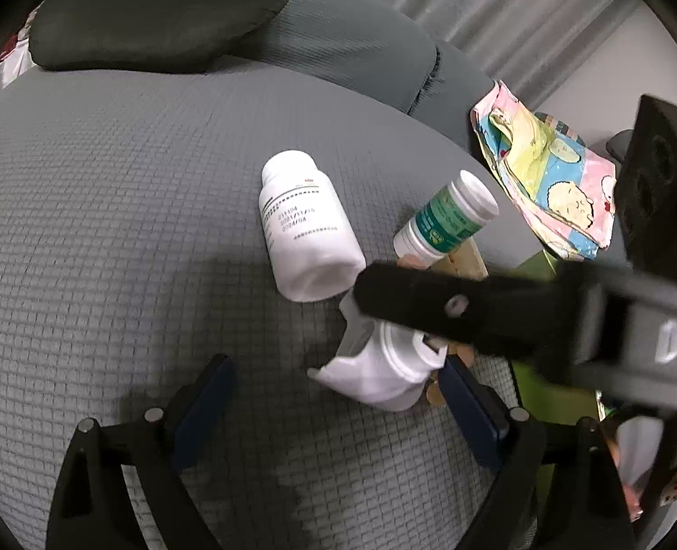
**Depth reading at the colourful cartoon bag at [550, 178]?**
I'd say 58.6 cm.

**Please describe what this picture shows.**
A robotic gripper is positioned over a grey textured surface on which white plastic containers and other items rest, with a colourful cartoon-patterned item in the background.

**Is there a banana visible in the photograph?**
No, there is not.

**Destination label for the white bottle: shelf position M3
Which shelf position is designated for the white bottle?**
The white bottle is designated for shelf position M3.

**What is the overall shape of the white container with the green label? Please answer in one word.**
Cylindrical

